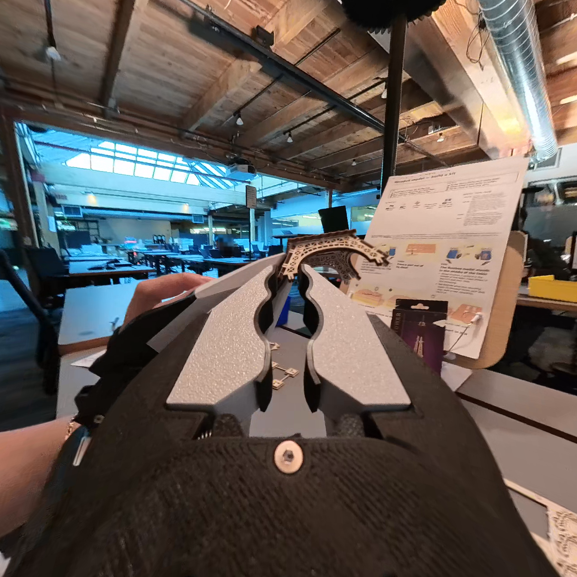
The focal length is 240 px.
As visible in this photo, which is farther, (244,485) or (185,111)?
(185,111)

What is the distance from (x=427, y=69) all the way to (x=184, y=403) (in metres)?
3.075

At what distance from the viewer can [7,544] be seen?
0.526 ft

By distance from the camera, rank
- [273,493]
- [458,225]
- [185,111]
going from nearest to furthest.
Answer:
[273,493] < [458,225] < [185,111]

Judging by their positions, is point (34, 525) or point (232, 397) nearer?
point (232, 397)

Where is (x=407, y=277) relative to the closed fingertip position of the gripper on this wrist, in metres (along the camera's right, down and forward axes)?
(0.260, -0.009, 0.378)

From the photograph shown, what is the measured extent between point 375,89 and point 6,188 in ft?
22.070

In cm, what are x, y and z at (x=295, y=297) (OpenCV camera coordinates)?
(12.4, 17.4, 444.9)

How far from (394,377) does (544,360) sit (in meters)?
2.993

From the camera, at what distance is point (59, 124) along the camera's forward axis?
12.705 ft

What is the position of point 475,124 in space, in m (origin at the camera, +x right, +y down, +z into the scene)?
(2.473, -2.160, 3.195)

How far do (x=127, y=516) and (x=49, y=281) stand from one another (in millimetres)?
3660

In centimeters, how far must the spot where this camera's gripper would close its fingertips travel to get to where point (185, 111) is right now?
571.7

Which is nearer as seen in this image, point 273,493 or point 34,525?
point 273,493

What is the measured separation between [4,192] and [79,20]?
3.670m

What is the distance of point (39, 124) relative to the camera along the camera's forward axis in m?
3.728

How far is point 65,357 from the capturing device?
2.070 ft

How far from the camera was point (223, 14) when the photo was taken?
256.6 centimetres

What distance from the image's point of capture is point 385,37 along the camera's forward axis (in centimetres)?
162.0

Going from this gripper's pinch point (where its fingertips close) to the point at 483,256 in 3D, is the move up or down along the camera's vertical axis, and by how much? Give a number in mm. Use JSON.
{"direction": "up", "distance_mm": 46}

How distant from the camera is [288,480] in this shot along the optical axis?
0.152ft

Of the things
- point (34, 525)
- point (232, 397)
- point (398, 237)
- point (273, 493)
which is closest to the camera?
point (273, 493)

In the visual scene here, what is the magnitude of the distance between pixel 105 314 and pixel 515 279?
123.6cm

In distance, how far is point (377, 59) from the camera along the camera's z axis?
3047 millimetres

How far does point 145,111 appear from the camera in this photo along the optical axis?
4.399 meters

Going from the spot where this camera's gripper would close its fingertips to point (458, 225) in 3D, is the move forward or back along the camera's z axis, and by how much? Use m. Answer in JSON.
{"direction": "forward", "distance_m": 0.351}

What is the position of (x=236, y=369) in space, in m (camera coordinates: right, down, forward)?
(-0.015, 0.024, 0.072)
